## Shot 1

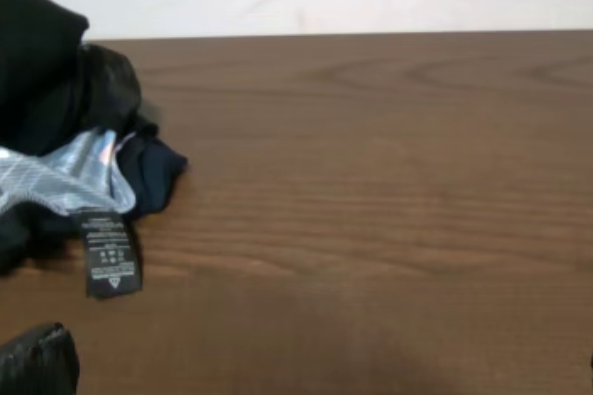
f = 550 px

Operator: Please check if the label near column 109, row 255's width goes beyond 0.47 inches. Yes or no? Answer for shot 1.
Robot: Yes.
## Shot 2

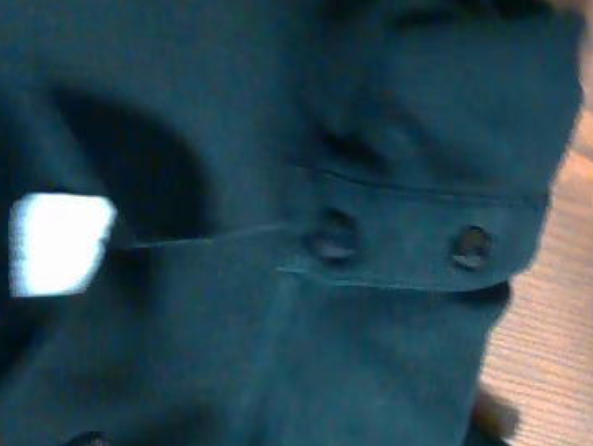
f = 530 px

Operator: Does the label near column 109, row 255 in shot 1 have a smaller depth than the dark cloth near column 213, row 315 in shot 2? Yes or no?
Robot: No.
